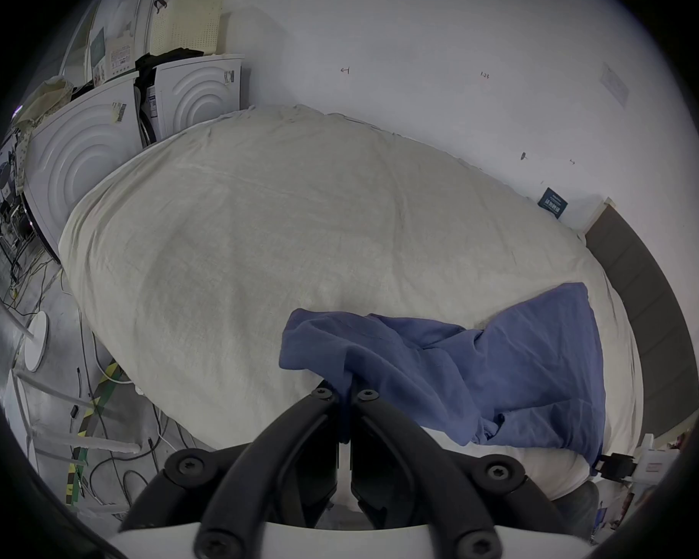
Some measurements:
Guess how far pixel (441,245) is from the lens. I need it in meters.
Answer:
approx. 0.338 meters
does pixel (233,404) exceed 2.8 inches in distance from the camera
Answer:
yes
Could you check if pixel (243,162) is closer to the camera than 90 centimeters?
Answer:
yes
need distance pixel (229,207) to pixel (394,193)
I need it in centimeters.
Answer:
approx. 30.6 centimeters
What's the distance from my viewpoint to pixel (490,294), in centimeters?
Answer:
approx. 29.7 centimeters
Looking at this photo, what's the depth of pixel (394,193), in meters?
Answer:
approx. 0.407 meters
